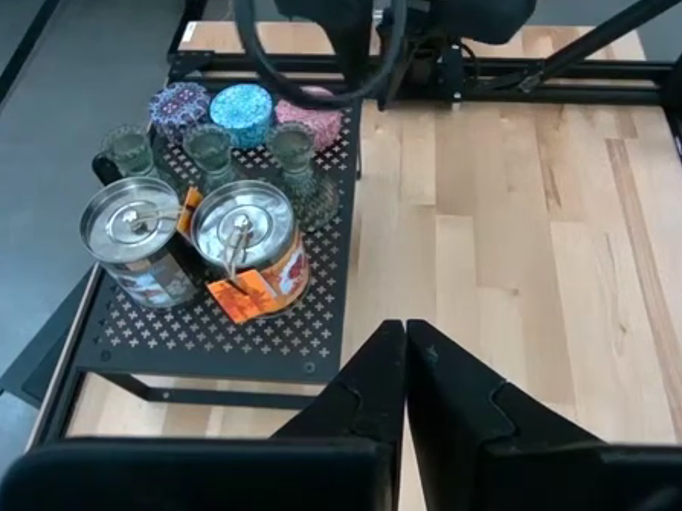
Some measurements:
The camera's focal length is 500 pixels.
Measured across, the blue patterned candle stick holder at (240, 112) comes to 5.9 cm.
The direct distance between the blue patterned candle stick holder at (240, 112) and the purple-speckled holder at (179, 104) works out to 6.3 cm.
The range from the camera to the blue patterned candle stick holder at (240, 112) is 48.8 cm.
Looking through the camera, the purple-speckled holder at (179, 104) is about 49.2 cm away.
